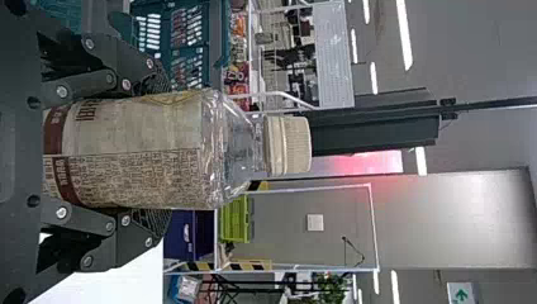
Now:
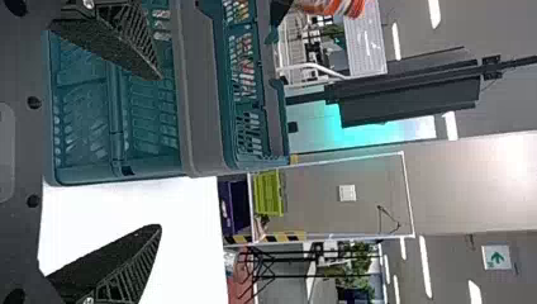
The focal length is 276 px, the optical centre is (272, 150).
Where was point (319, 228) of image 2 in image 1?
[285, 258]
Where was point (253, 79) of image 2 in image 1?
hidden
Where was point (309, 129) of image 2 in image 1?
hidden
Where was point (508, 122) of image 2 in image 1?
[470, 161]
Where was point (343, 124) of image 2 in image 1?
[313, 153]
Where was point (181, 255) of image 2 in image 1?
[105, 280]
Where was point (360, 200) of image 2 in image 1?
[327, 231]
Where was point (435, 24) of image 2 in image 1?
[407, 66]
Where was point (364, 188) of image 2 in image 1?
[331, 218]
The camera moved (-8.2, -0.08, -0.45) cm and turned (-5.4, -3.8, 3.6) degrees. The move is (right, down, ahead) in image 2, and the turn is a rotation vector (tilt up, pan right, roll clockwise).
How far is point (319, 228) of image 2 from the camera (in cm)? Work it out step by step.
Match in image 1: (285, 258)
Lens distortion: small
With the camera's turn undone = (285, 258) rotated by (5.4, 3.8, -3.6) degrees = (309, 228)
Parallax in x = 309 - 319 = -10 px
Pixels from centre = 309 - 272 = 37 px
Depth = (focal length * move right - pixels from centre * move ahead) / parallax = (276 * (-8.2) - 37 * (-0.45)) / (-10) = (-2263.2 - (-16.65)) / (-10) = -2246.55 / (-10) = 224.7 cm
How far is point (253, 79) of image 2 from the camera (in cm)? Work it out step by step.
Match in image 1: hidden, so can't triangulate
Depth ~ 58.7 cm
